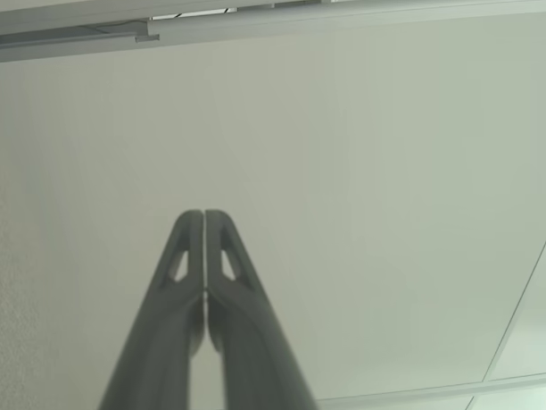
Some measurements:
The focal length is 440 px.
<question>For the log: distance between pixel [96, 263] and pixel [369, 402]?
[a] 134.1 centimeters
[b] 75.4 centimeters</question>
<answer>b</answer>
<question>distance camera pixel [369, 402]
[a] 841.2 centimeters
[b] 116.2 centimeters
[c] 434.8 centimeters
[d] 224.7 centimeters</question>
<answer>b</answer>
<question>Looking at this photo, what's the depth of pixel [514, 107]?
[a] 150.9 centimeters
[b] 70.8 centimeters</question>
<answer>b</answer>
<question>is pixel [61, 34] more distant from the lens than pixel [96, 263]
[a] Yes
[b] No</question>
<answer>b</answer>
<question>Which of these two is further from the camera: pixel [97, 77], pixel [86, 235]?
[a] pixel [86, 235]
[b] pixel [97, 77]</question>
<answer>a</answer>
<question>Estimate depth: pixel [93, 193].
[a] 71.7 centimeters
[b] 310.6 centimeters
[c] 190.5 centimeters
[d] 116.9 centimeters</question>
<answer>a</answer>
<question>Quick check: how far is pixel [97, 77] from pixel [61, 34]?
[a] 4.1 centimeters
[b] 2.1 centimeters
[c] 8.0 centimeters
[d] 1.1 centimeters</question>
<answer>c</answer>
